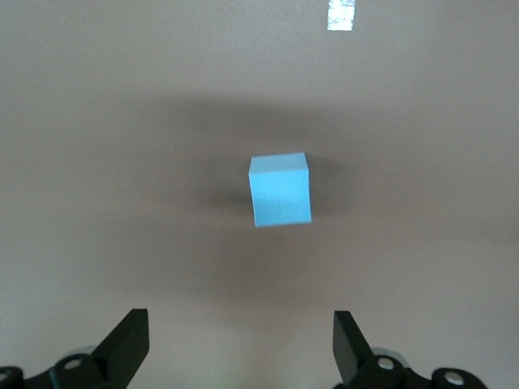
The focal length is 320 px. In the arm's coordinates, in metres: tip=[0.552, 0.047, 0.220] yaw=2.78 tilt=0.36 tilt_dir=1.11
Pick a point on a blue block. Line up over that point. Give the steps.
Blue block: at (278, 177)
Where the gripper would land: (257, 186)
Error right in the picture ~ 0.022 m
Error up in the picture ~ 0.008 m
Picture right, in the arm's axes = (cos(yaw), sin(yaw)) = (cos(2.78), sin(2.78)) = (-0.935, 0.354)
Picture up, in the arm's axes = (-sin(yaw), cos(yaw)) = (-0.354, -0.935)
Move = error right * picture right + error up * picture up = 0.022 * (-0.935, 0.354) + 0.008 * (-0.354, -0.935) = (-0.023, 0.000) m
New position = tip + move = (0.552, 0.047) + (-0.023, 0.000) = (0.529, 0.047) m
Length of the move = sqrt((-0.023)**2 + 0.000**2) = 0.023 m
Lined up to begin with (within 0.02 m)? 0.023 >= 0.02, so no
